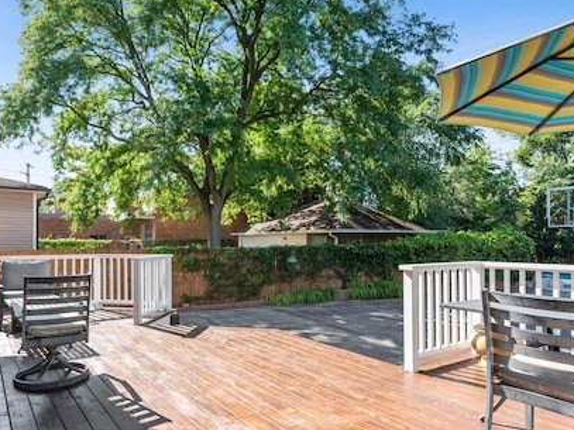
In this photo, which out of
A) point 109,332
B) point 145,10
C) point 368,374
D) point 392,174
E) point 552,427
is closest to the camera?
point 552,427

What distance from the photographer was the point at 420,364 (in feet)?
15.3

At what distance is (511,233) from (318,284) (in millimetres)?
9225

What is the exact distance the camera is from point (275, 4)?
977 centimetres

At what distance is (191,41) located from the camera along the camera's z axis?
11.9 metres

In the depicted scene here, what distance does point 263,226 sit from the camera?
18.1m

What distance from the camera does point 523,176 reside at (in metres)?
26.3

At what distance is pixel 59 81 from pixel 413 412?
9.79 m

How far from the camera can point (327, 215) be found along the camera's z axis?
1516 centimetres

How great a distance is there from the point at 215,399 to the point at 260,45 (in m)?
9.72

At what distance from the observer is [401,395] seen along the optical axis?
383 cm

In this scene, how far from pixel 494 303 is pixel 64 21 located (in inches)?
438

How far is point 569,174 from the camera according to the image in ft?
76.1

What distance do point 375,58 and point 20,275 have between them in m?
8.75

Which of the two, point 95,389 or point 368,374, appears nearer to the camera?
point 95,389

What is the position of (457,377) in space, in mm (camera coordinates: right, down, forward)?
(1599, 1549, 4395)

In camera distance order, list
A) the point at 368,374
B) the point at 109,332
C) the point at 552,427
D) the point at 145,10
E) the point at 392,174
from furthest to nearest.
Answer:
the point at 392,174
the point at 145,10
the point at 109,332
the point at 368,374
the point at 552,427

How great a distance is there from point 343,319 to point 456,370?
3295 millimetres

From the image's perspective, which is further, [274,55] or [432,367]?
[274,55]

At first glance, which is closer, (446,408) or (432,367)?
(446,408)

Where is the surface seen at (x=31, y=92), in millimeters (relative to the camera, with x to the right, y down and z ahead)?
(-5772, -2775, 9603)

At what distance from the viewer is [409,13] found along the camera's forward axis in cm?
1183

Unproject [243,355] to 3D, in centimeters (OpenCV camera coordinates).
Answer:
(-51, 162, 502)
